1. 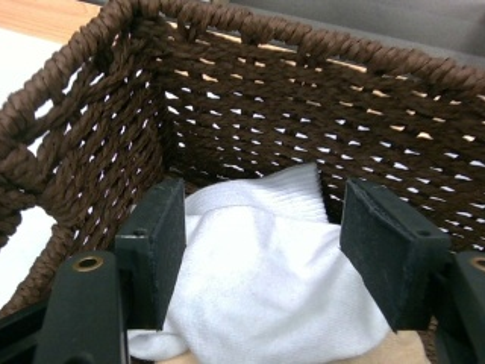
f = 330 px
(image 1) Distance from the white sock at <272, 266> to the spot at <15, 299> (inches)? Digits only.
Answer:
4.0
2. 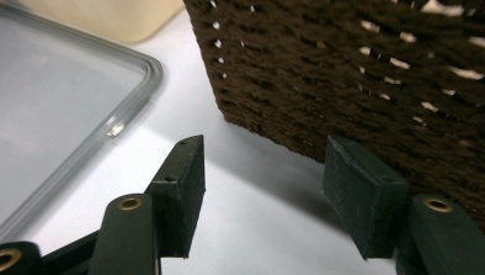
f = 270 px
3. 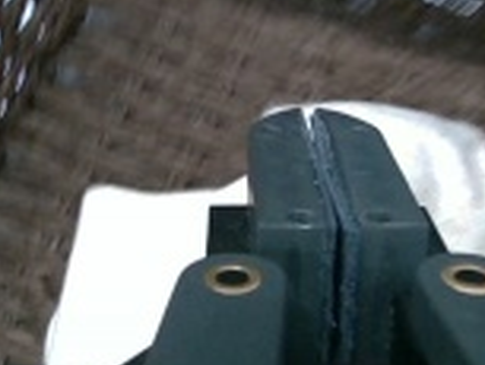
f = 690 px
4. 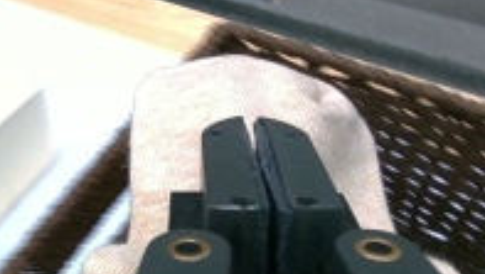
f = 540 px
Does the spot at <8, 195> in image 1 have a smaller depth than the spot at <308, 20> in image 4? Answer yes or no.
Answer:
Yes
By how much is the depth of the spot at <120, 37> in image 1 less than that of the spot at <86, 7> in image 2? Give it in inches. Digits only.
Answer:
3.6
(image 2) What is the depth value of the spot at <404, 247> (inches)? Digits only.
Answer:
2.6
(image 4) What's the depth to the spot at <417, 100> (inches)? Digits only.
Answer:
10.8
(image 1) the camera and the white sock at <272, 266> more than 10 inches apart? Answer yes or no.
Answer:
No
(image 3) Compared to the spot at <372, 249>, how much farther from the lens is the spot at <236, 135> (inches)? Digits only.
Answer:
5.4
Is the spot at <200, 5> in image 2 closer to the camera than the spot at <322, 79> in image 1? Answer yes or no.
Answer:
Yes
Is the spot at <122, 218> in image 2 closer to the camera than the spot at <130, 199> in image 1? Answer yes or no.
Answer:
Yes
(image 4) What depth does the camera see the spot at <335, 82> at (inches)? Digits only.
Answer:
11.5
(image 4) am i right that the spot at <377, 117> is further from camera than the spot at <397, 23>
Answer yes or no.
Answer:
No
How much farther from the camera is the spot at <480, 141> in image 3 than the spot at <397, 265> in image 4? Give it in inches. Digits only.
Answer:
5.4
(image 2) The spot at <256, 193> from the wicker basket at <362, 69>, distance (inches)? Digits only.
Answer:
3.5
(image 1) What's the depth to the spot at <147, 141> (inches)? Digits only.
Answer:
7.0
